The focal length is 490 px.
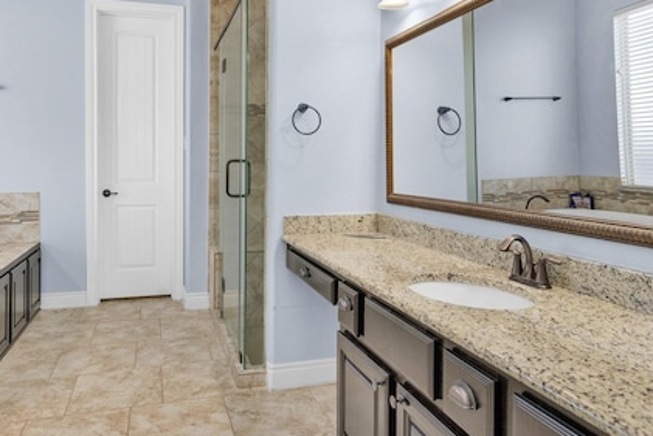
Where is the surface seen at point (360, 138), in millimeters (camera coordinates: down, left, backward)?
(-438, -181, -2701)

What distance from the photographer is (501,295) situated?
162 centimetres

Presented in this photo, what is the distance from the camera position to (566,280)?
1.55m

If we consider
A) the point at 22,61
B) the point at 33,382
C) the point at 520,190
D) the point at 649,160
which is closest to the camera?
the point at 649,160

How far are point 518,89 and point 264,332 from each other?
181 centimetres

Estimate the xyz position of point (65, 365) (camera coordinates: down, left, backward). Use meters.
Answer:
(0.87, 1.54, -2.90)

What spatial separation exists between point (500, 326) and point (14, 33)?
13.3 ft

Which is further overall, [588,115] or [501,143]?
[501,143]

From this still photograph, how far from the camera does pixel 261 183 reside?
2.68m

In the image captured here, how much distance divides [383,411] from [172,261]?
122 inches

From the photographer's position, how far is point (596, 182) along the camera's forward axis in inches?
58.0

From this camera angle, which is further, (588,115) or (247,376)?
(247,376)

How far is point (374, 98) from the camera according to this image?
2.70 meters

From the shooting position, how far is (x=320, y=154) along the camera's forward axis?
2.63 meters

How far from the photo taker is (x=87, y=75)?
3.81 metres

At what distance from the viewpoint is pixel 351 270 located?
5.78 ft

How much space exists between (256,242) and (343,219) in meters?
0.50

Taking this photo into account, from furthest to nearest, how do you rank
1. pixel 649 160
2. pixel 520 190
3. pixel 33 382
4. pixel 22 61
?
1. pixel 22 61
2. pixel 33 382
3. pixel 520 190
4. pixel 649 160

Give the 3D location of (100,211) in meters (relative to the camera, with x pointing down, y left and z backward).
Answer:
(-0.06, 1.90, -4.03)

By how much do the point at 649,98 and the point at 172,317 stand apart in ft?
11.2

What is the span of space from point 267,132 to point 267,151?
0.33 ft

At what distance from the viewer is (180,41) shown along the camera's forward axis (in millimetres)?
4003

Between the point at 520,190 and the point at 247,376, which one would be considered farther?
the point at 247,376
